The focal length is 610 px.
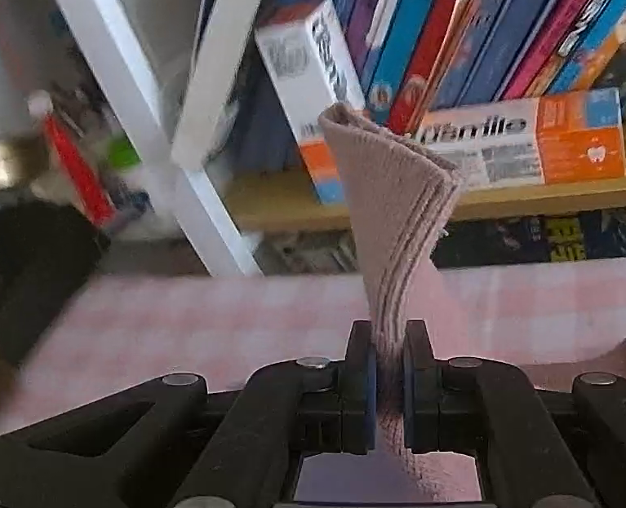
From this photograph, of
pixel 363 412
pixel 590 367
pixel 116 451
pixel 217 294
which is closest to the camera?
pixel 116 451

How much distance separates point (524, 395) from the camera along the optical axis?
84 millimetres

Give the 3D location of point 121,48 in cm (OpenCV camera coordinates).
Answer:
(-13.9, -14.2, 40.1)

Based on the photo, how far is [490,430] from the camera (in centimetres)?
7.7

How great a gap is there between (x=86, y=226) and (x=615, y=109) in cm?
53.0

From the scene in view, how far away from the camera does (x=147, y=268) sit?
0.608 meters

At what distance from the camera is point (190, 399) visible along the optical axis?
8.8 cm

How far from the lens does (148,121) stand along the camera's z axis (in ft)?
1.432

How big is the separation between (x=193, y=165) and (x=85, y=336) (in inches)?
8.63

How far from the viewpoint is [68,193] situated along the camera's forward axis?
65.1 cm

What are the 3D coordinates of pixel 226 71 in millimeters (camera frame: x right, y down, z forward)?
(-59, -119, 388)

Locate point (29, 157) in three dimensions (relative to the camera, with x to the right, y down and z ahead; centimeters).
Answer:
(-33.3, -10.4, 65.2)

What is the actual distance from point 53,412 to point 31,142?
338 mm

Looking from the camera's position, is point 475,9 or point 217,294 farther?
point 217,294

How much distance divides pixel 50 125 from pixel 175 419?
0.510 metres

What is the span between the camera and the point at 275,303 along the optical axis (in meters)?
0.468

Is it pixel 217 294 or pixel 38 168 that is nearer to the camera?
pixel 217 294

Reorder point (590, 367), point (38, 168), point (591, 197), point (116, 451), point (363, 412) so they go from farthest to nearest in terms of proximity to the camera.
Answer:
point (38, 168) → point (591, 197) → point (590, 367) → point (363, 412) → point (116, 451)

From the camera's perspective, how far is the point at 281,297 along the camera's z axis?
0.472 m

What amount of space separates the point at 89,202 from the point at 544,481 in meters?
0.560

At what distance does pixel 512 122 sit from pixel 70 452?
1.208ft

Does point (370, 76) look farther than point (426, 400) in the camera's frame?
Yes

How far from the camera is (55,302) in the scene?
1.909ft
